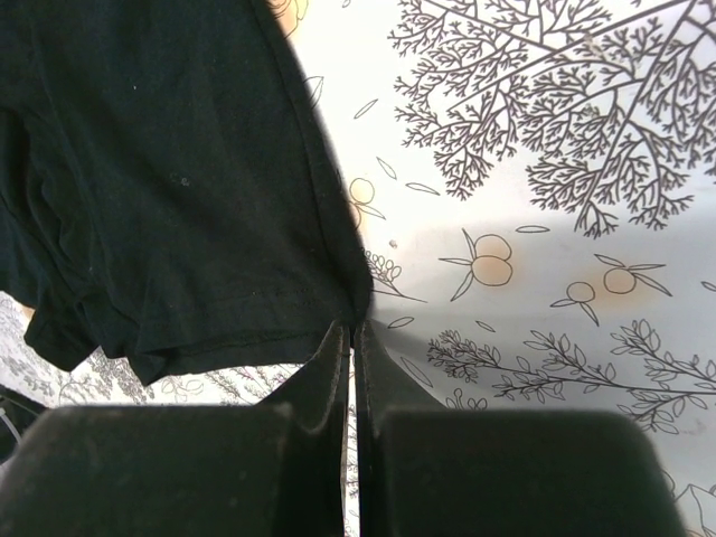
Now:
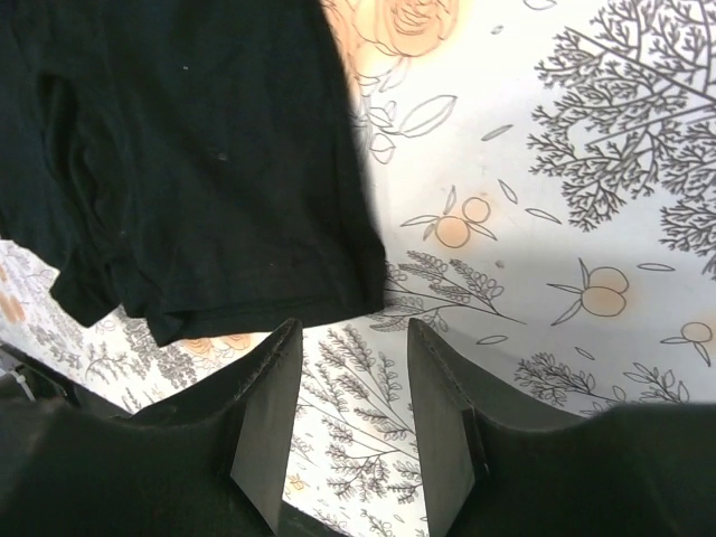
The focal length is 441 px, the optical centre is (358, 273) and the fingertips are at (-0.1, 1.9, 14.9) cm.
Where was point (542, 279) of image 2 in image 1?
[433, 254]
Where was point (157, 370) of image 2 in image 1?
[119, 390]
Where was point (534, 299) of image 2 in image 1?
[430, 276]
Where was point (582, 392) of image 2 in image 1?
[490, 366]
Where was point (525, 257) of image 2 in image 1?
[414, 234]
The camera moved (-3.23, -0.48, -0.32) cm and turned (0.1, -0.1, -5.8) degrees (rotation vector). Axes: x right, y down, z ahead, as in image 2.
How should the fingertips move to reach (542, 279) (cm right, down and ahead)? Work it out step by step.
In image 1: (433, 254)
Lens distortion: small
Corrected for the turn = (433, 254) rotated by (-0.1, 0.1, 5.8) degrees = (435, 262)
Parallax in x = 435 - 542 = -107 px
Pixels from centre = 435 - 358 = 77 px
Depth = (focal length × move right - pixels from centre × move ahead) / parallax = (441 × (-3.23) - 77 × (-0.32)) / (-107) = (-1424.43 - (-24.64)) / (-107) = -1399.79 / (-107) = 13.1 cm
Right of the camera = (x - centre x) × depth / focal length = (542 - 358) × 13.1 / 441 = 5.5 cm
Down from the camera = (y - centre y) × depth / focal length = (279 - 273) × 13.1 / 441 = 0.2 cm
Offset = (right, down, depth) - fingertips = (5.5, 0.2, 13.1) - (-0.1, 1.9, 14.9) = (5.6, -1.7, -1.8) cm
Between the fingers? no
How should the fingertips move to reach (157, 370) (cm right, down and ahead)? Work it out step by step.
In image 1: (119, 390)
Lens distortion: small
Corrected for the turn = (119, 390) rotated by (-0.1, 0.1, 5.8) degrees = (109, 366)
Parallax in x = 109 - 157 = -48 px
Pixels from centre = 109 - 358 = -249 px
Depth = (focal length × move right - pixels from centre × move ahead) / parallax = (441 × (-3.23) - (-249) × (-0.32)) / (-48) = (-1424.43 - 79.68) / (-48) = -1504.11 / (-48) = 31.3 cm
Right of the camera ≈ -14.4 cm
Down from the camera ≈ 7.0 cm
Offset = (right, down, depth) - fingertips = (-14.4, 7.0, 31.3) - (-0.1, 1.9, 14.9) = (-14.3, 5.1, 16.4) cm
Between the fingers? no
